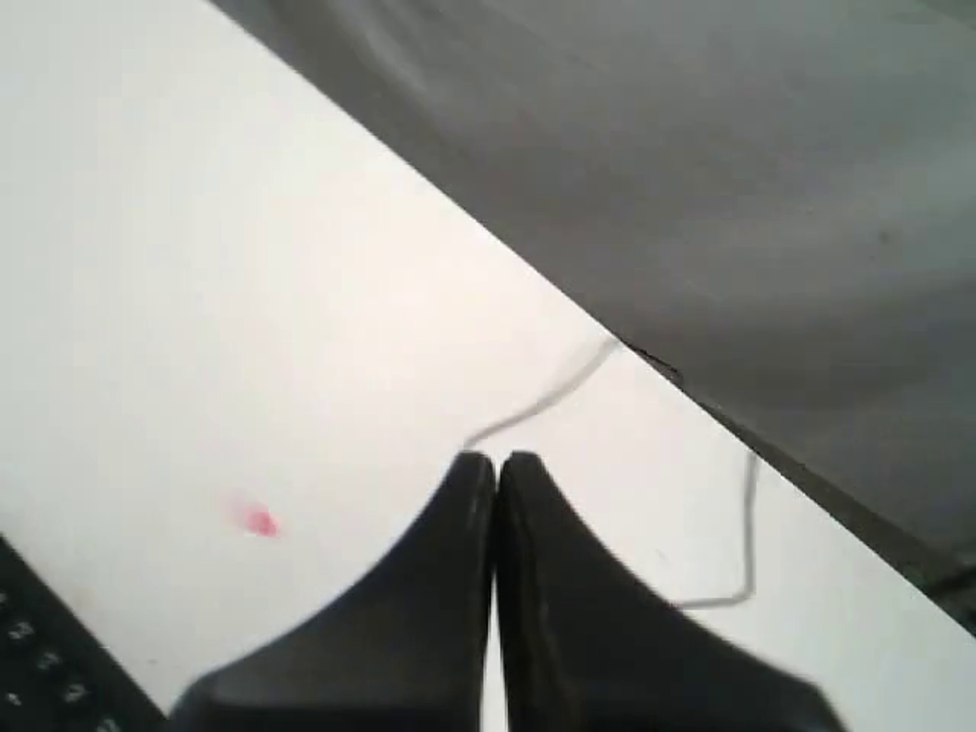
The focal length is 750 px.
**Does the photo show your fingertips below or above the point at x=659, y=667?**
above

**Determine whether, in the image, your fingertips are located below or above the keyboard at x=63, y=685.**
above

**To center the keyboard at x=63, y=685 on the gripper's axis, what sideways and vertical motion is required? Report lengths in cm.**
19.1 cm to the left; 19.3 cm down

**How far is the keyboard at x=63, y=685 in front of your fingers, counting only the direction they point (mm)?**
166 mm

